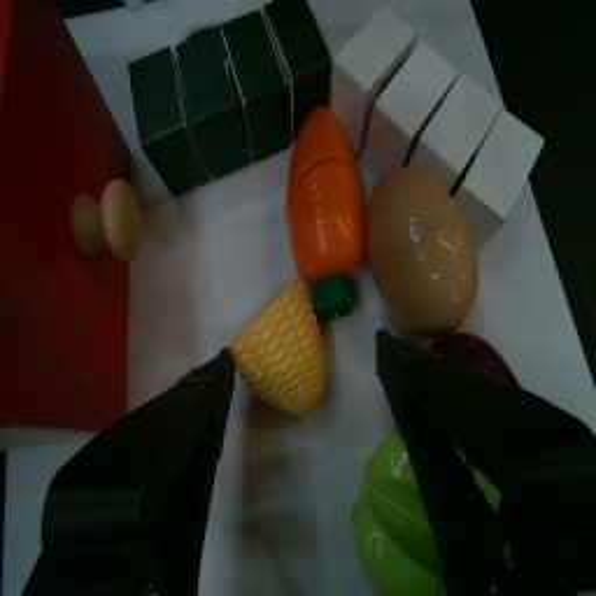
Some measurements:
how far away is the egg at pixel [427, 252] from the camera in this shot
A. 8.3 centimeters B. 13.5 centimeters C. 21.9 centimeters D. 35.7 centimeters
B. 13.5 centimeters
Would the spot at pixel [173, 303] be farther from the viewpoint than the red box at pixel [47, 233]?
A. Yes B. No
A. Yes
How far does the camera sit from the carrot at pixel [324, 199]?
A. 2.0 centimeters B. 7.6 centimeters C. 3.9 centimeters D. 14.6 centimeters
D. 14.6 centimeters
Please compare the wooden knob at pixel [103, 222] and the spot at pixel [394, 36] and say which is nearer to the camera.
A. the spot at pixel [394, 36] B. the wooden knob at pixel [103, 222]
B. the wooden knob at pixel [103, 222]
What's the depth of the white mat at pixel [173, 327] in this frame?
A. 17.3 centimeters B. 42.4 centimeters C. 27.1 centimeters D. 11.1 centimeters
A. 17.3 centimeters
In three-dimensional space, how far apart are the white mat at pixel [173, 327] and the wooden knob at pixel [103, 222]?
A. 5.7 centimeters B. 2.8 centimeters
A. 5.7 centimeters
